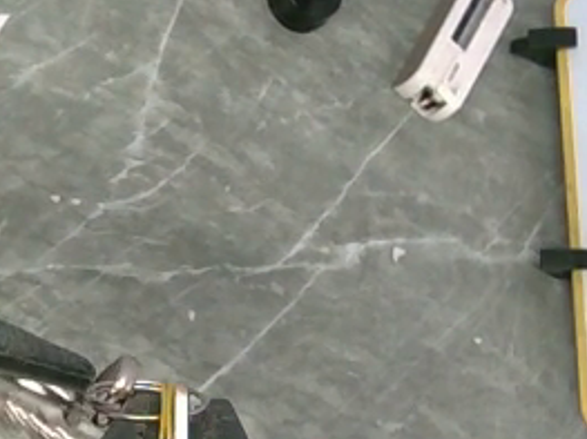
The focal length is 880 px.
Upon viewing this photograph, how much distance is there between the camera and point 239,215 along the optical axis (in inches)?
19.33

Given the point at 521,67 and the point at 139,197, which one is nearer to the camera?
the point at 139,197

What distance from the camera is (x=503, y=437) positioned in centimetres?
54.4

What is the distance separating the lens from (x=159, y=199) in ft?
1.542

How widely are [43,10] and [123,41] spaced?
0.045 metres

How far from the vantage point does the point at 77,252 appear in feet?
1.444

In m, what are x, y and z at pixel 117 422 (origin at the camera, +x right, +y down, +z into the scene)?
(-0.026, 0.030, 0.125)

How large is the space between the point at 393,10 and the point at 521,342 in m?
0.226

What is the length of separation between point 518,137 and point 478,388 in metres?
0.174

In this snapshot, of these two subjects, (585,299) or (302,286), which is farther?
(585,299)

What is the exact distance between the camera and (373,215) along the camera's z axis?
535 millimetres

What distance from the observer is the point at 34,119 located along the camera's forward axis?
446 mm

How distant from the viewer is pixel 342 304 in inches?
20.08

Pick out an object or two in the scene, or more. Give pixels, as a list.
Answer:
- small silvery link (108,382)

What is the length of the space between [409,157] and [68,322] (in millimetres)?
241

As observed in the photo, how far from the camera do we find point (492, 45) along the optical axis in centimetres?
57.5

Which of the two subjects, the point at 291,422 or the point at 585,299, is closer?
the point at 291,422

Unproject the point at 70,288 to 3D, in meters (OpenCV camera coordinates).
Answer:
(-0.113, 0.035, 0.434)
